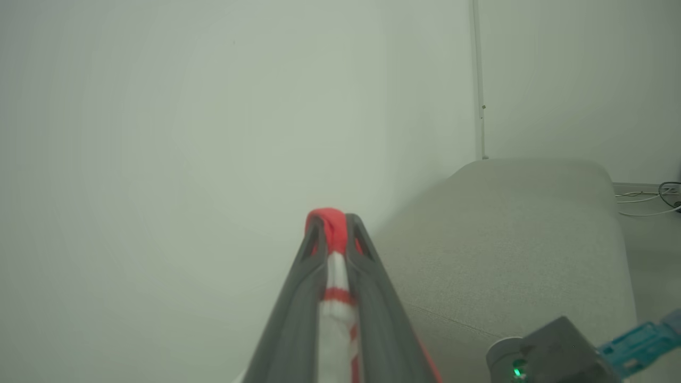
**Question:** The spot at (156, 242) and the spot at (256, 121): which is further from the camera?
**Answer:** The spot at (256, 121)

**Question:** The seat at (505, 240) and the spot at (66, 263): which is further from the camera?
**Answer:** The seat at (505, 240)

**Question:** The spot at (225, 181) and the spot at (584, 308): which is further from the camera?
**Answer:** The spot at (225, 181)

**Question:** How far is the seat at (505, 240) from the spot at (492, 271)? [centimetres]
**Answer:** About 11.4 centimeters

